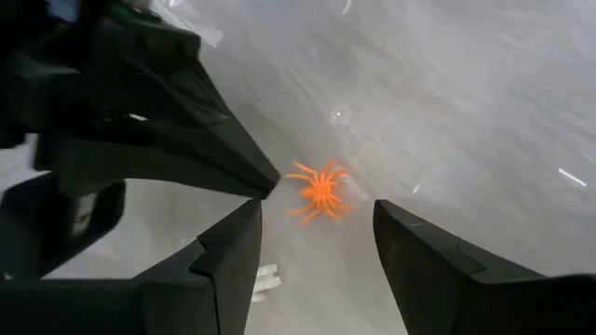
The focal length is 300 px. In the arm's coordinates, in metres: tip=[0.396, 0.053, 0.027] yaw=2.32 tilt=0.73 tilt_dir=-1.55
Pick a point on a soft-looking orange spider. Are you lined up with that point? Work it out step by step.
Soft-looking orange spider: at (326, 201)
Going straight down, the gripper lands at: (359, 213)
Gap right in the picture: about -0.016 m
Gap up in the picture: about 0.006 m
Picture right, in the arm's axes = (cos(yaw), sin(yaw)) = (cos(2.32), sin(2.32)) = (-0.681, 0.732)
Picture up, in the arm's axes = (-sin(yaw), cos(yaw)) = (-0.732, -0.681)
Move = gap right * picture right + gap up * picture up = -0.016 * (-0.681, 0.732) + 0.006 * (-0.732, -0.681) = (0.007, -0.016) m
Goal = tip + move = (0.396, 0.053) + (0.007, -0.016) = (0.403, 0.037) m
Length of the move = sqrt(0.007^2 + (-0.016)^2) = 0.017 m
Lined up (within 0.02 m)? 0.017 < 0.02, so yes
